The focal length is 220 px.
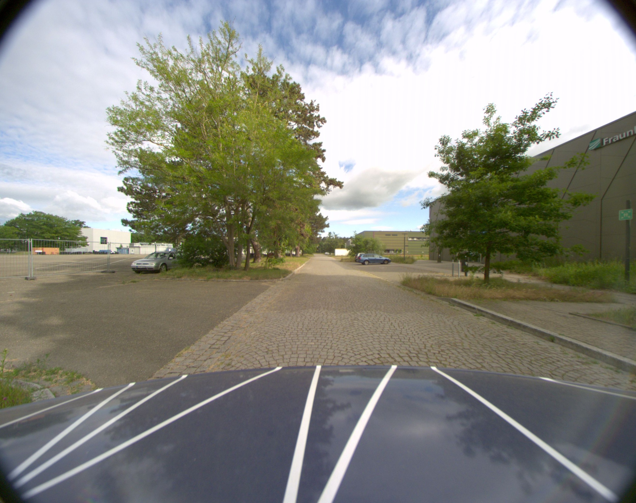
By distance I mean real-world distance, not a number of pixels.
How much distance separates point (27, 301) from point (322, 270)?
642 inches

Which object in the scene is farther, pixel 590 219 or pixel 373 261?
pixel 373 261

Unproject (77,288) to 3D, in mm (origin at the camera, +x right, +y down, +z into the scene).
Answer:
(-10447, 1486, 9661)

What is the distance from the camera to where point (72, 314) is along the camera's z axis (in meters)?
5.74

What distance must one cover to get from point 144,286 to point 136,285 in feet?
2.78

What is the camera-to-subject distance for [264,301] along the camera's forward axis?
7.84 metres

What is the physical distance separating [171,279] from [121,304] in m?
5.30

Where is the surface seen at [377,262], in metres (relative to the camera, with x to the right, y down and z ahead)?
(7.65, 1.08, 29.61)

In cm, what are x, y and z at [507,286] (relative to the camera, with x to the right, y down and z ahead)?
(758, 130, 902)

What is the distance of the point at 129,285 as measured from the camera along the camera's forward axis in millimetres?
10850

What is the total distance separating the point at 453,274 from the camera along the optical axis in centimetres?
1657

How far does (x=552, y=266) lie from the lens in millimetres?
14424

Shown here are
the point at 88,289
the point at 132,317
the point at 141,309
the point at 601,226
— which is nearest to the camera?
the point at 132,317

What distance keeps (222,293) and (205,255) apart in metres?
5.76

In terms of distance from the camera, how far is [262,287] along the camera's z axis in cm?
1069

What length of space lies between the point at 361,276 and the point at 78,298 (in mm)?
13807

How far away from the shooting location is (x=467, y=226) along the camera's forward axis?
9362mm

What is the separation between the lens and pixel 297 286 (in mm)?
11215

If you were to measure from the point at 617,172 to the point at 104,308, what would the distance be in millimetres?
27400

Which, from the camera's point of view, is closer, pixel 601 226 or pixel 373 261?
pixel 601 226

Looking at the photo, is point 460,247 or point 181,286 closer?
point 460,247

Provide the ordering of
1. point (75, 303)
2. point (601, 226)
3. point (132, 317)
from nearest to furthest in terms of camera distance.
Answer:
point (132, 317) → point (75, 303) → point (601, 226)

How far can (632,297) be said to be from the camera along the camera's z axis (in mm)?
8190
